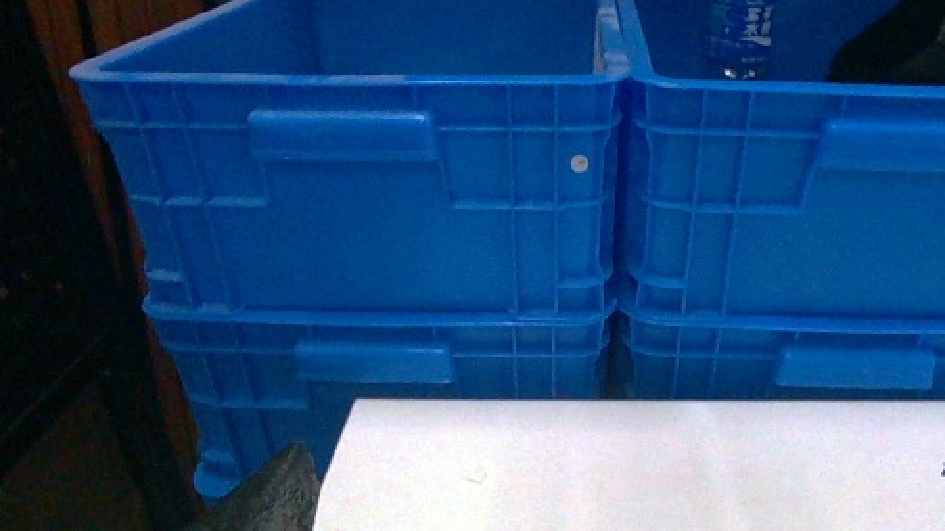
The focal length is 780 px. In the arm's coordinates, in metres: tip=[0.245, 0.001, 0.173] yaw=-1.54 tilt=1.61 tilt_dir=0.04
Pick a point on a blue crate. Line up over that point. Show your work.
Blue crate: at (666, 355)
Spot straight below the gripper: below the image
Offset right in the image ≈ 0.051 m
Offset up in the image ≈ 0.360 m
Image right, in the arm's axes = (cos(yaw), sin(yaw)) = (cos(-1.54), sin(-1.54)) = (0.031, -1.000)
Image up, in the arm's axes = (-sin(yaw), cos(yaw)) = (1.000, 0.031)
Move = offset right · image right + offset up · image up = 0.051 · (0.031, -1.000) + 0.360 · (1.000, 0.031) = (0.362, -0.040) m
Target = tip + move = (0.245, 0.001) + (0.362, -0.040) = (0.607, -0.039) m
Length of the move = √(0.362² + (-0.040)²) = 0.364 m
Lined up before moving (within 0.02 m)? 0.364 ≥ 0.02, so no
